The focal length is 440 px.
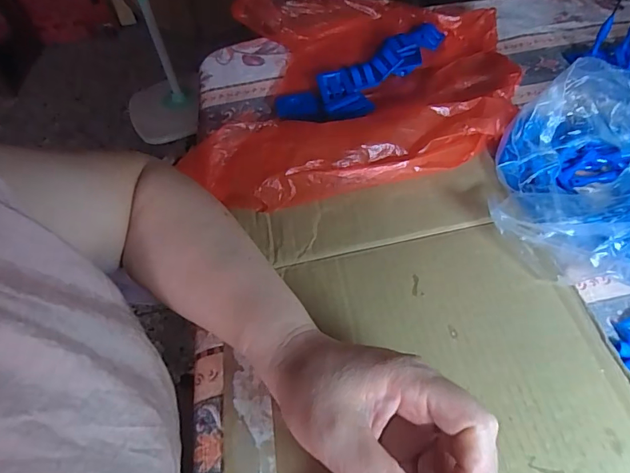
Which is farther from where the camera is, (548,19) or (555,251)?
(548,19)

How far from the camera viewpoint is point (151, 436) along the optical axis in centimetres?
25.3

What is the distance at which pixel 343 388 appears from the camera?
21.8 centimetres

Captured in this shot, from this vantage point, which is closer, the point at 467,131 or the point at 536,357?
the point at 536,357

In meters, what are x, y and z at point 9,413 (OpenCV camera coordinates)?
(-0.125, 0.071, 0.198)

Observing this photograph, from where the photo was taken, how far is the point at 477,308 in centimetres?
31.1

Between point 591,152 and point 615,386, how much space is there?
19.8cm

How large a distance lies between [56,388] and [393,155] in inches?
11.05

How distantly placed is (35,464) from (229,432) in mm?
110

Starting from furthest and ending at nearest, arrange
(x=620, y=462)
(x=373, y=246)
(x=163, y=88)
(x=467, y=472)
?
(x=163, y=88) > (x=373, y=246) > (x=620, y=462) > (x=467, y=472)

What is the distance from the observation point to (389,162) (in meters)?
0.368

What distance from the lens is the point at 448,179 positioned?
0.372 m

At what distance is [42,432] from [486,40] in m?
0.539

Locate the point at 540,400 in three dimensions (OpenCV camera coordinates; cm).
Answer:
(13.9, 9.9, 27.3)

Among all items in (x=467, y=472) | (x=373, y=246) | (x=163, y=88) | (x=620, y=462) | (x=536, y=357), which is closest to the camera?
(x=467, y=472)

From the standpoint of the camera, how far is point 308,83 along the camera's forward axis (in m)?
0.490

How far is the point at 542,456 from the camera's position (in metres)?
0.257

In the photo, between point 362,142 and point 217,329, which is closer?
point 217,329

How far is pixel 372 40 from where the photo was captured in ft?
1.733

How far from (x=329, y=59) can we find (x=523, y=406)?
421 millimetres

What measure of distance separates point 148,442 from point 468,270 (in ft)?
0.765

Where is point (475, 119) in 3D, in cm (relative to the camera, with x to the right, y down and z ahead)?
(14.4, -10.6, 37.1)

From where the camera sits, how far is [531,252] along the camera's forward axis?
309mm
